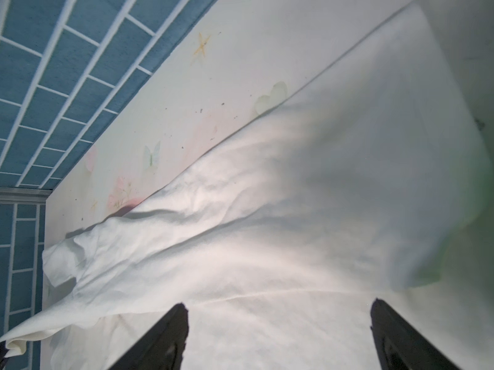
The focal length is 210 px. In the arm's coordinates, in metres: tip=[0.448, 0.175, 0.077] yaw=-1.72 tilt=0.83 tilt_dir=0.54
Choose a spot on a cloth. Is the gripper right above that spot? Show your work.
Cloth: at (313, 217)
Going straight down, the gripper lands at: (323, 282)
Offset right in the image ≈ -0.006 m
Offset up in the image ≈ 0.042 m
Image right, in the arm's axes = (cos(yaw), sin(yaw)) = (cos(-1.72), sin(-1.72)) = (-0.149, -0.989)
Image up, in the arm's axes = (-sin(yaw), cos(yaw)) = (0.989, -0.149)
Move = offset right × image right + offset up × image up = -0.006 × (-0.149, -0.989) + 0.042 × (0.989, -0.149) = (0.042, 0.000) m
Target = tip + move = (0.448, 0.175) + (0.042, 0.000) = (0.490, 0.175) m
Distance to move = √(0.042² + 0.000²) = 0.042 m
Lined up (within 0.02 m)? 0.042 ≥ 0.02, so no
